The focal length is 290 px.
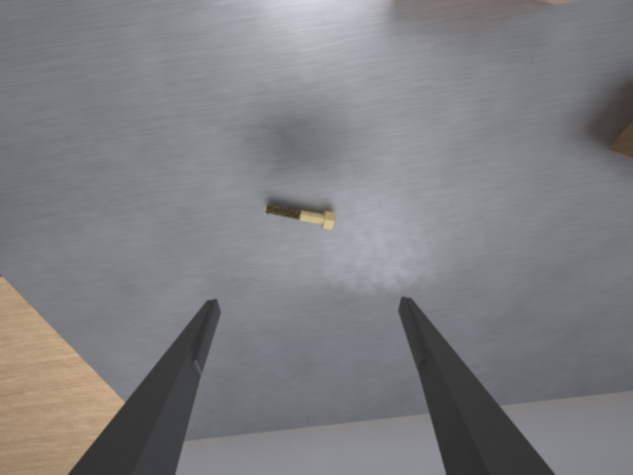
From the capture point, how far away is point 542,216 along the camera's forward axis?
8.94 inches

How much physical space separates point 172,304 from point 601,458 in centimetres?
54.9

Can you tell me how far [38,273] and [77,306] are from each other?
1.62 inches

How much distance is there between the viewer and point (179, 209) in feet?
0.683

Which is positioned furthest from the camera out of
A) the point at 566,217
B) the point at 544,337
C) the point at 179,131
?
the point at 544,337

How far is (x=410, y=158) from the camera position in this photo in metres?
0.196

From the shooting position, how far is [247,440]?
429 mm

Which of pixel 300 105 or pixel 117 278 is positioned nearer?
pixel 300 105

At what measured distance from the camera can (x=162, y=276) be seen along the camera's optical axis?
242 mm

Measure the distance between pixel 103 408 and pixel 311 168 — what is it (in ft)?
7.098

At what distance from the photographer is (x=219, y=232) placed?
220mm

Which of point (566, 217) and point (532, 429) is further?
point (532, 429)

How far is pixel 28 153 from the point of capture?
182 mm

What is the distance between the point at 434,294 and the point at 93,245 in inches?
11.50

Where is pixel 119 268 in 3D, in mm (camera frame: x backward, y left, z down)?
(-235, 162, 26)

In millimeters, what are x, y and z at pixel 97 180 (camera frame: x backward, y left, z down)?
(-194, 148, -38)

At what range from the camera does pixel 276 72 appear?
0.538 ft
